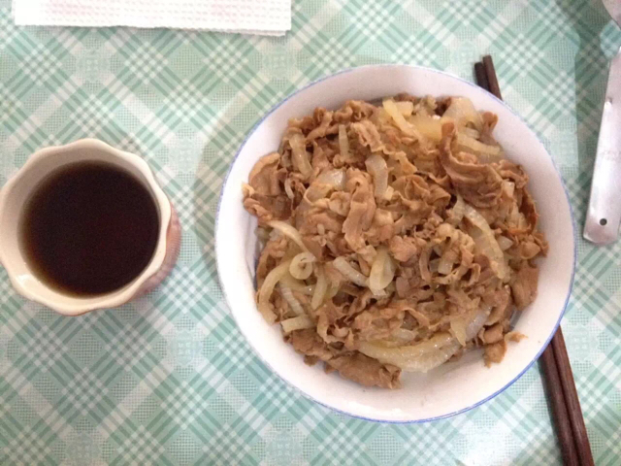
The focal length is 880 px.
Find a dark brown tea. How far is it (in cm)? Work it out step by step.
Position in the image: (89, 228)
Opposite edges: (25, 256), (153, 201)
Apparent size = sqrt((153 - 25)^2 + (256 - 201)^2) = 139 px
Physical size: about 7.7 cm
Depth = focal length * physical size / apparent size = 880 * 7.7 / 139 = 48.7 cm
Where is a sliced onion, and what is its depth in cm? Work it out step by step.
Position in the image: (424, 349)
Opposite edges: (367, 355), (482, 327)
Apparent size = sqrt((482 - 367)^2 + (355 - 327)^2) = 118 px
Physical size: about 6.5 cm
Depth = focal length * physical size / apparent size = 880 * 6.5 / 118 = 48.5 cm
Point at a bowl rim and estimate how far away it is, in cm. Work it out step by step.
Position in the image: (462, 81)
Opposite edges: (273, 107), (520, 375)
Apparent size = sqrt((520 - 273)^2 + (375 - 107)^2) = 364 px
Physical size: about 20.0 cm
Depth = focal length * physical size / apparent size = 880 * 20.0 / 364 = 48.4 cm
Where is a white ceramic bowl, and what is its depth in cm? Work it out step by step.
Position in the image: (448, 377)
Opposite edges: (259, 123), (521, 374)
Apparent size = sqrt((521 - 259)^2 + (374 - 123)^2) = 363 px
Physical size: about 20.0 cm
Depth = focal length * physical size / apparent size = 880 * 20.0 / 363 = 48.5 cm
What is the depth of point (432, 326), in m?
0.477
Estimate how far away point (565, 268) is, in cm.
48.2
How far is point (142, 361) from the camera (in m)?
0.523
